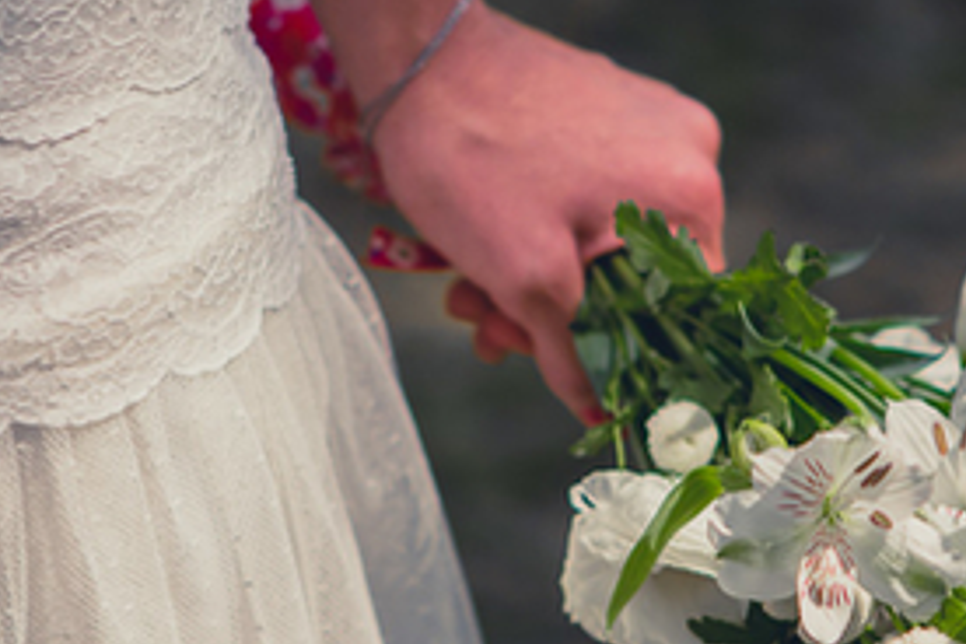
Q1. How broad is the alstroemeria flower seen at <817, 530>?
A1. About 2.0 inches.

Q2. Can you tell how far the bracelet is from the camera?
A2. About 31.3 inches.

